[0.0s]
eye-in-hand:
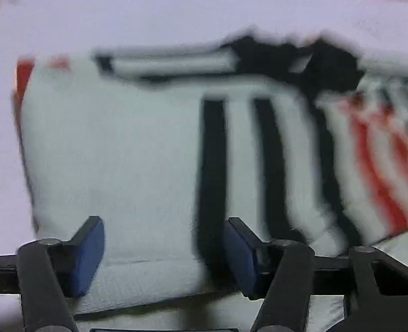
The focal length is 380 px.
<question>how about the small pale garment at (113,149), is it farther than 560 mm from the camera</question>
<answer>Nope</answer>
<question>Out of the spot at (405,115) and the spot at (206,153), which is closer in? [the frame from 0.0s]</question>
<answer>The spot at (206,153)</answer>
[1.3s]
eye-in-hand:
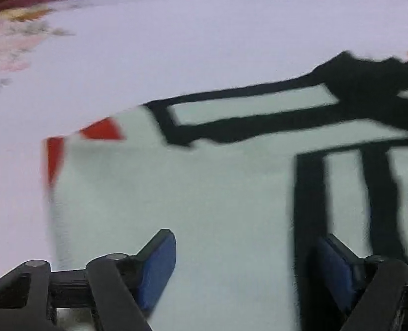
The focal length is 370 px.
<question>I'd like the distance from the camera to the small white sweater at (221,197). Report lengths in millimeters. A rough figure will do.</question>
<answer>169 mm</answer>
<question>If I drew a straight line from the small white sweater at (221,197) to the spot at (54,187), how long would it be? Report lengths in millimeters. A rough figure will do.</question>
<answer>83 mm</answer>
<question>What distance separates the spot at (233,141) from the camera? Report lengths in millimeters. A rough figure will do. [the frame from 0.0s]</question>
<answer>250 mm</answer>
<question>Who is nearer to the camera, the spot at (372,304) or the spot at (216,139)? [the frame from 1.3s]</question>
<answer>The spot at (372,304)</answer>
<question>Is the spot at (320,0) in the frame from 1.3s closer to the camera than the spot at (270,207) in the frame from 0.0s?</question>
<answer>Nope</answer>
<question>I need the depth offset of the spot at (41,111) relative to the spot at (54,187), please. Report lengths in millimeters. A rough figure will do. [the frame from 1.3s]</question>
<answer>51 mm</answer>
